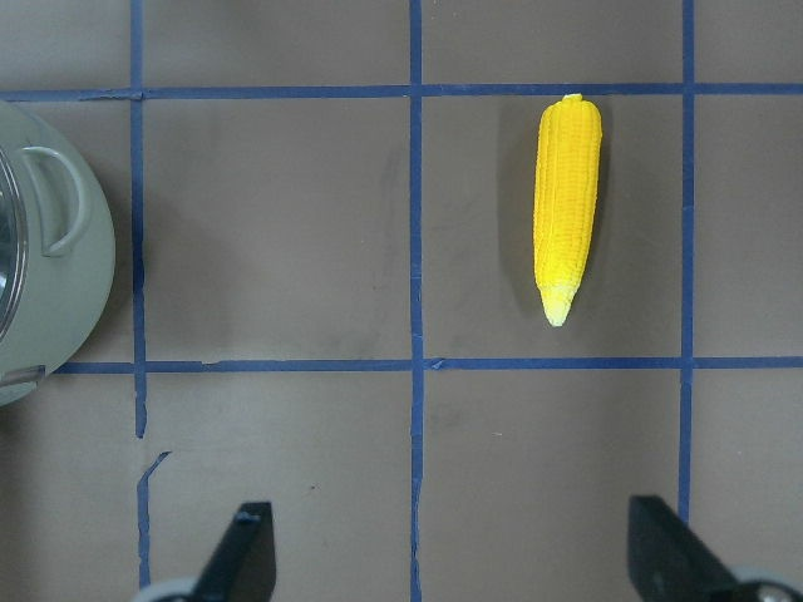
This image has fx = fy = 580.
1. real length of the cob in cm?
18.7 centimetres
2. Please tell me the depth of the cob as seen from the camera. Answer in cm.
45.9 centimetres
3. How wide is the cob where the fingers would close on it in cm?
4.6 centimetres
